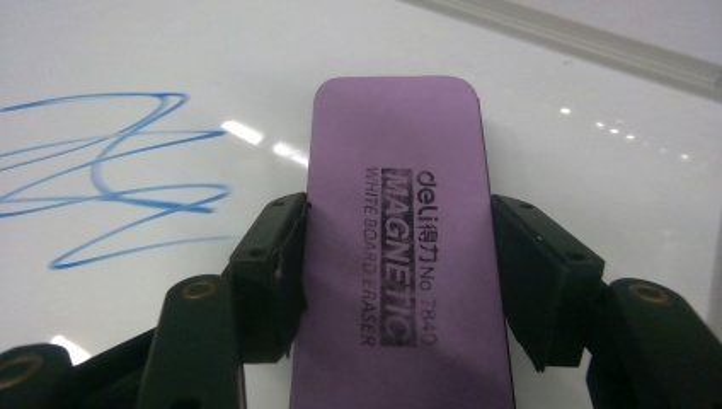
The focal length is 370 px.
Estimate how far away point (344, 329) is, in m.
0.081
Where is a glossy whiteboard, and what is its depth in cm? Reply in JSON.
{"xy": [159, 89], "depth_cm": 15.2}
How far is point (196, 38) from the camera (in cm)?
16.1
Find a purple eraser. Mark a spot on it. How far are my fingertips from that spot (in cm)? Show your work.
Where the fingertips would meet: at (389, 225), depth ≈ 11.2 cm
Purple eraser: at (402, 336), depth ≈ 8.0 cm
Forward = object depth − fingertip depth = 8.0 − 11.2 = -3.2 cm
Right of the fingertips ≈ 0.0 cm
Down from the fingertips ≈ 2.2 cm
Distance = √(forward² + right² + down²) = √((-3.2)² + 0.0² + 2.2²) = 3.9 cm
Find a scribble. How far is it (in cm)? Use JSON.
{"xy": [26, 201], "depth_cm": 13.5}
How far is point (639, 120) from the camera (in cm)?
14.1
